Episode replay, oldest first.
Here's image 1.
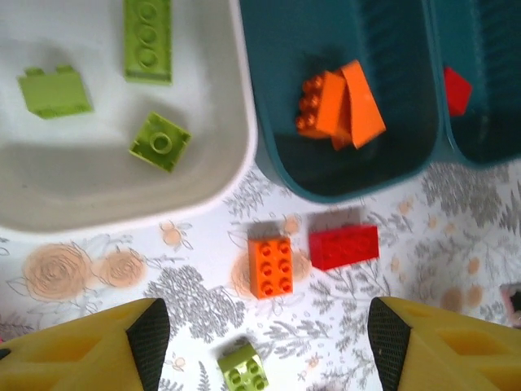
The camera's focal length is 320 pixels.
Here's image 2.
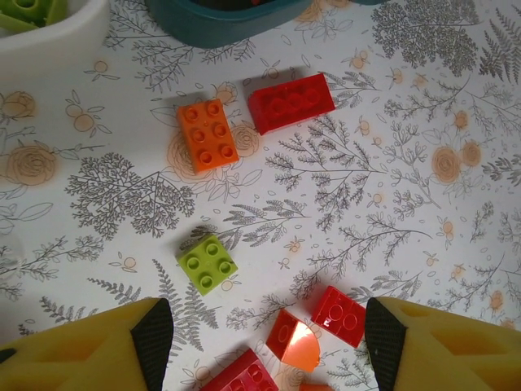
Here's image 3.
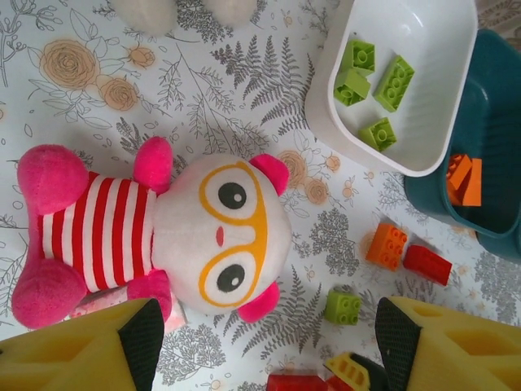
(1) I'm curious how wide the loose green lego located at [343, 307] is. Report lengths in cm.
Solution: Around 3.6cm across.
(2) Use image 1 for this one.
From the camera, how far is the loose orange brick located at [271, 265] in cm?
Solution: Maybe 26.0cm.
